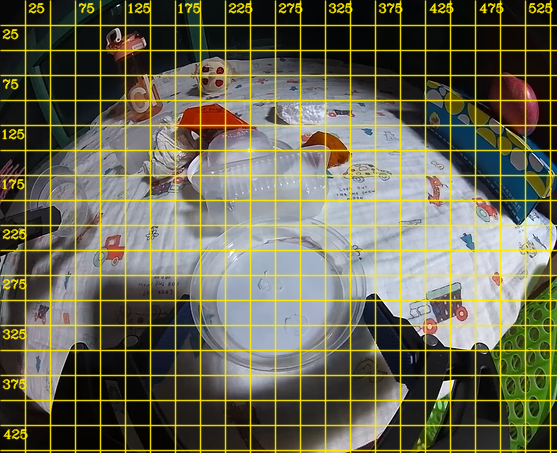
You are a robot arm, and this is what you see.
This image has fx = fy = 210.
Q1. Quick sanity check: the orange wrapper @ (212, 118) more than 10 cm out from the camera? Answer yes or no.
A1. yes

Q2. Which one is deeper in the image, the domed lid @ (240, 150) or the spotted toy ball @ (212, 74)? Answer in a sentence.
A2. The spotted toy ball is farther.

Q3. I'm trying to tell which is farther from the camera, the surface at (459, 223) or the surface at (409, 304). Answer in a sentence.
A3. My answer is the surface at (459, 223).

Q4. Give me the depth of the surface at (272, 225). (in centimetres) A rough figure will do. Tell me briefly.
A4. About 15 cm from the camera.

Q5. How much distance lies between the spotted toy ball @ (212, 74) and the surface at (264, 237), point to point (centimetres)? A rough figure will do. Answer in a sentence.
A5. It's about 39 cm.

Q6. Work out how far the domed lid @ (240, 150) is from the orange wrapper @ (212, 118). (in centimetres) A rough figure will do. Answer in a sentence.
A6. I'd say 4 cm.

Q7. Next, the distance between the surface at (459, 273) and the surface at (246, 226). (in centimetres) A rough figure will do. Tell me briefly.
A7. 16 cm or so.

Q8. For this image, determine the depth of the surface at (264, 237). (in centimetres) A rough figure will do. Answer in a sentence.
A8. I'd estimate 15 cm.

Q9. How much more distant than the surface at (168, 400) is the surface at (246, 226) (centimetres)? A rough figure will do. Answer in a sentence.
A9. I'd say 6 cm.

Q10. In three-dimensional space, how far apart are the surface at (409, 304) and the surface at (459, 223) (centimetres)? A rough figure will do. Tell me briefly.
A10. Approximately 10 cm.

